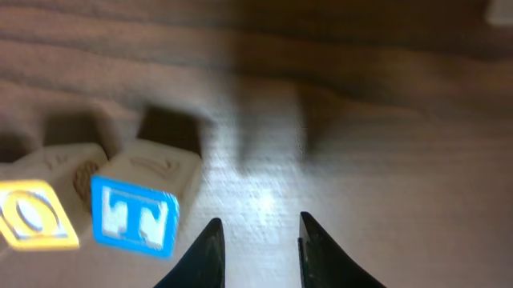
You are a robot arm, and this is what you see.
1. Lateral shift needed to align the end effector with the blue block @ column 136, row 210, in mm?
40 millimeters to the left
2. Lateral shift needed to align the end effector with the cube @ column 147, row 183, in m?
0.036 meters to the left
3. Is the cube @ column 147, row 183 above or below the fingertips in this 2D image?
above
